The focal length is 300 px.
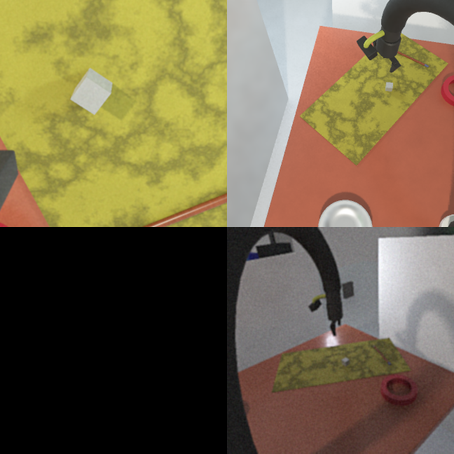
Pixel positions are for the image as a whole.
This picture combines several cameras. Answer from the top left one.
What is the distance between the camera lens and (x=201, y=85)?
0.759 feet

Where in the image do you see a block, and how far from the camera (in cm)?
[92, 91], 21.5 cm

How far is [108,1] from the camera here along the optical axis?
0.675ft

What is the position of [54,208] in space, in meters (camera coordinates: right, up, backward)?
(-0.055, -0.087, -0.293)

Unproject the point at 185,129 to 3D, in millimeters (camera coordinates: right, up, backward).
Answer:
(60, -13, -249)

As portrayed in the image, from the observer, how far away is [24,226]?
12.16 inches

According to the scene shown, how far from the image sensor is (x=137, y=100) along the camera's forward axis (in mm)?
239

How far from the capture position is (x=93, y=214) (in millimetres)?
295

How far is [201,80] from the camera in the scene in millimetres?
229

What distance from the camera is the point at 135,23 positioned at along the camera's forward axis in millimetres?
212

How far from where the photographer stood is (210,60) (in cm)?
22.2

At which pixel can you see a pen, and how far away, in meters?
(181,215), 0.283 meters
